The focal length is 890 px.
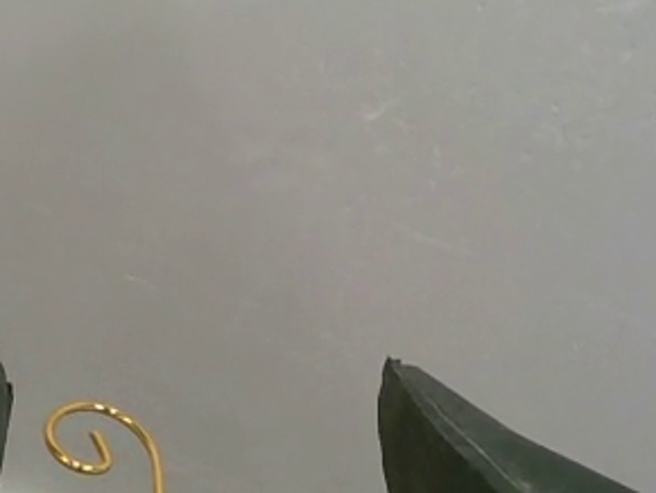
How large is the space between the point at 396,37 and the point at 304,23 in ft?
0.16

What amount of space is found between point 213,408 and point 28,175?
7.84 inches

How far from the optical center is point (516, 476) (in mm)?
96

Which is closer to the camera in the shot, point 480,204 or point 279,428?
point 480,204

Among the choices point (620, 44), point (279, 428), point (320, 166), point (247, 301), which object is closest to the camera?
point (620, 44)

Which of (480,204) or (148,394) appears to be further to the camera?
(148,394)

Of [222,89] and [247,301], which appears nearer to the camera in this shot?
[222,89]

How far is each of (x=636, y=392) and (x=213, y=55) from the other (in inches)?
13.00

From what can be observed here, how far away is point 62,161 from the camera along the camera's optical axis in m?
0.53

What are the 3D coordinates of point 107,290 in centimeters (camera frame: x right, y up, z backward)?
(-14.3, -2.9, -56.1)

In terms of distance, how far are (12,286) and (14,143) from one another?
10.0 cm

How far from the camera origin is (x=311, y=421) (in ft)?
1.96

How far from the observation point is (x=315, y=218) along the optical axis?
1.754 ft

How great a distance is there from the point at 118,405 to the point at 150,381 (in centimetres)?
3.3

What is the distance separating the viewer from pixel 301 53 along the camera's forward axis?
493 mm

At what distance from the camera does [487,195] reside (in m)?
0.53

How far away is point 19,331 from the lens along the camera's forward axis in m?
0.58

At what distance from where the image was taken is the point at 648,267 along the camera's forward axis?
539mm

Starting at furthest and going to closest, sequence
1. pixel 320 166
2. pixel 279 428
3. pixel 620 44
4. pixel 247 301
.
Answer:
pixel 279 428 > pixel 247 301 > pixel 320 166 > pixel 620 44

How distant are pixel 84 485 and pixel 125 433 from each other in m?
0.06

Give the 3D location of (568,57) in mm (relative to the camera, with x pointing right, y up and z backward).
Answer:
(124, 99, -489)

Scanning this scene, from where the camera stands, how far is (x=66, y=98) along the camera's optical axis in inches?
20.00

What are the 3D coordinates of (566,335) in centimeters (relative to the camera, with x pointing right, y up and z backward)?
(14.2, -5.5, -56.1)
